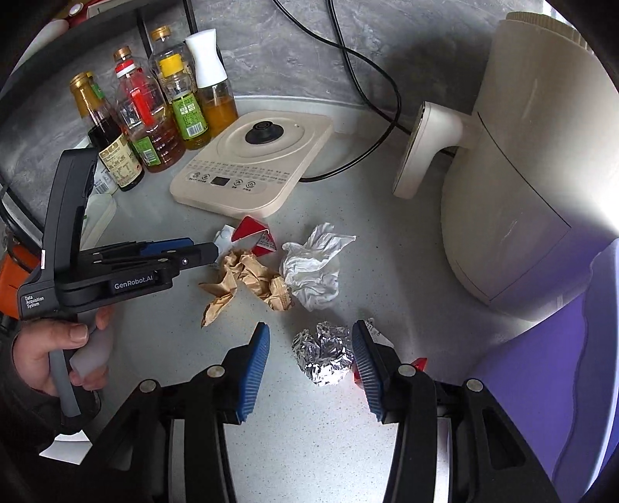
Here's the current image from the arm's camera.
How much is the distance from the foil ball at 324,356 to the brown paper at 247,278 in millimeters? About 97 millimeters
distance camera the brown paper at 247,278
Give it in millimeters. About 205 millimeters
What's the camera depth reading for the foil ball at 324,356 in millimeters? About 153 millimeters
